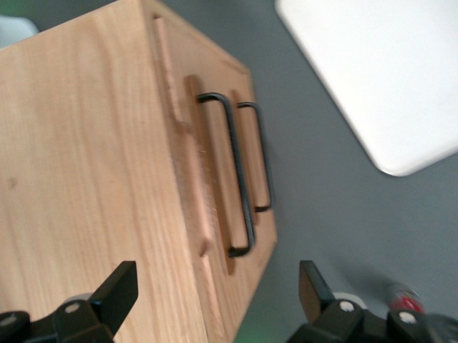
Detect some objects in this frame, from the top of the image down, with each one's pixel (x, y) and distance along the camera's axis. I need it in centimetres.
- white plastic board: [390, 67]; 44.9 cm
- wooden cabinet: [124, 135]; 23.5 cm
- red bottle: [399, 296]; 48.4 cm

